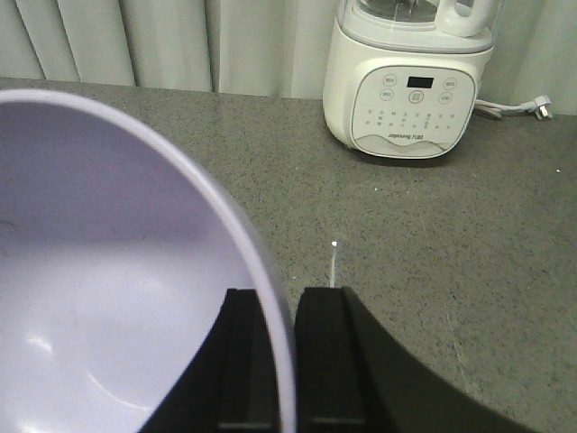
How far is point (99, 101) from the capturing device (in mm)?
724

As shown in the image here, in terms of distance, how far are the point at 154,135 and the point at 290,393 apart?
0.064 m

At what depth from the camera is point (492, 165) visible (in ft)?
2.123

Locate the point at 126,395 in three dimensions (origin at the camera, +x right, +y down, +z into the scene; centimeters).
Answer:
(-5.6, 6.6, 15.5)

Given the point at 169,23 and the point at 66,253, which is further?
the point at 169,23

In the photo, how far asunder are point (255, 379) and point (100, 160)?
0.084 meters

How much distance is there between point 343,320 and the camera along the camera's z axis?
10.1cm

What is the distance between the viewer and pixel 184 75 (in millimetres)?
755

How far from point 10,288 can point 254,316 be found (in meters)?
0.106

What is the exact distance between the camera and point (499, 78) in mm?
744

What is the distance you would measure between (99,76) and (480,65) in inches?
23.45

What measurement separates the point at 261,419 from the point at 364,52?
526 millimetres

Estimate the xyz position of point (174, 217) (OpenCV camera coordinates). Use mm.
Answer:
(-36, 5, 140)

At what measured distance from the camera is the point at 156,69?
2.494 ft

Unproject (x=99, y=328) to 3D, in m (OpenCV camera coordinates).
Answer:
(-0.066, 0.044, 0.158)

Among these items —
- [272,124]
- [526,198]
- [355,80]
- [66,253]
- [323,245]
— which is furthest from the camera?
[272,124]

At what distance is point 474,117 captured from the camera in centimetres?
74.5

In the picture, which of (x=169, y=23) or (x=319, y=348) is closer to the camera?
(x=319, y=348)

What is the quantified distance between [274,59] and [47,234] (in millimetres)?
637

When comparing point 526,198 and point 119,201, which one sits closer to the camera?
point 119,201

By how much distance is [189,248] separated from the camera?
144 mm

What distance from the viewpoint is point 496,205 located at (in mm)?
582

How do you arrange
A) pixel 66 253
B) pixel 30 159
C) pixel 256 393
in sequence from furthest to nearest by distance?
1. pixel 66 253
2. pixel 30 159
3. pixel 256 393
